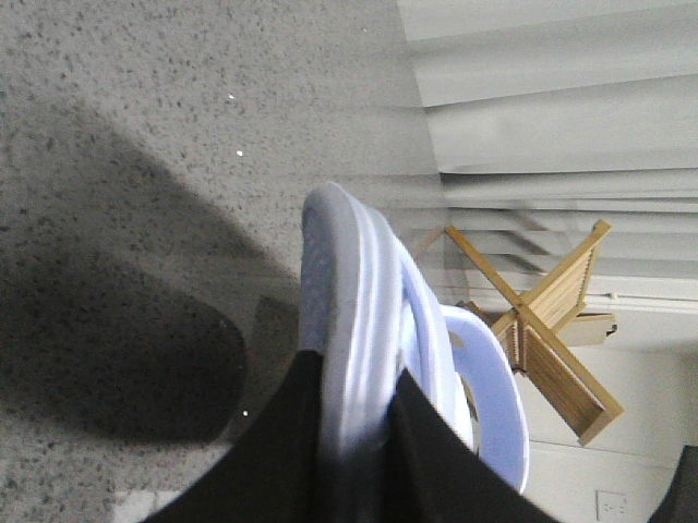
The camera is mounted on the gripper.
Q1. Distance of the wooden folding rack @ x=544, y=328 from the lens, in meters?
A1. 0.890 meters, roughly.

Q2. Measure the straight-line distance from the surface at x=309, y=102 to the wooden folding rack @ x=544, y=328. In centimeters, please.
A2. Roughly 68.1 centimeters.

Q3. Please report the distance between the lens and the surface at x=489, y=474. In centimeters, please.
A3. 7.3 centimeters.

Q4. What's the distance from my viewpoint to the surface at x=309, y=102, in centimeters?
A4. It's 35.3 centimeters away.

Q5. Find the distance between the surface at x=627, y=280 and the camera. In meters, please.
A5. 1.185 meters or so.

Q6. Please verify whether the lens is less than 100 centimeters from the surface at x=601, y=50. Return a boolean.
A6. true

